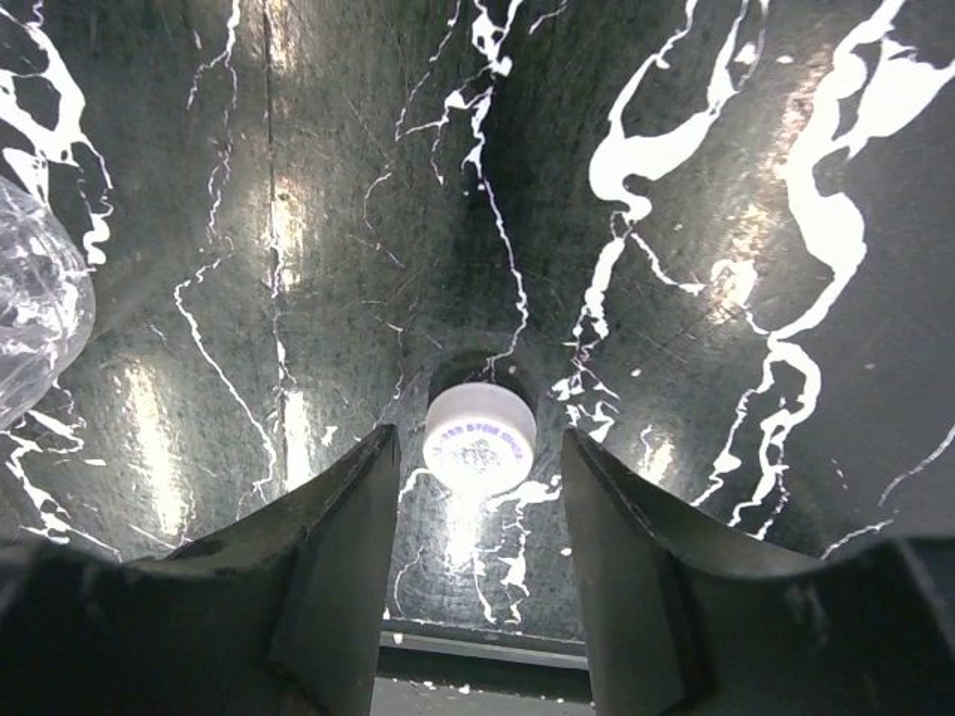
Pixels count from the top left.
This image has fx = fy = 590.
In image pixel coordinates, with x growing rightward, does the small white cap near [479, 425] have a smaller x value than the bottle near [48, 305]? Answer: No
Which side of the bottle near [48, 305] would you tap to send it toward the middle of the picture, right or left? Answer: Left
